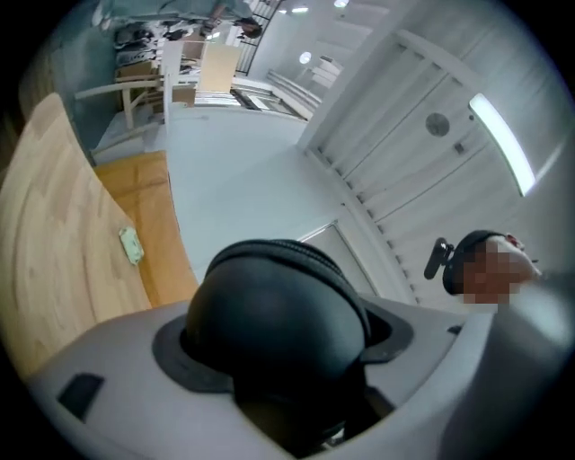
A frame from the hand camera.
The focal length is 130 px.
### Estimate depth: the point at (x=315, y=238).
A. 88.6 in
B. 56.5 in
B

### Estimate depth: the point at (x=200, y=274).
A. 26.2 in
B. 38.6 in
A

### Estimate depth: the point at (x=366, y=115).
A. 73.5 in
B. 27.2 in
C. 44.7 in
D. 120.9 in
C

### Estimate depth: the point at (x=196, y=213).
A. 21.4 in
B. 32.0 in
B

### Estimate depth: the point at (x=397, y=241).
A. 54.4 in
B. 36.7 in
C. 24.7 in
A

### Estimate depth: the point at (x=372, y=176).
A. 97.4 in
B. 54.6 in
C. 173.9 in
B

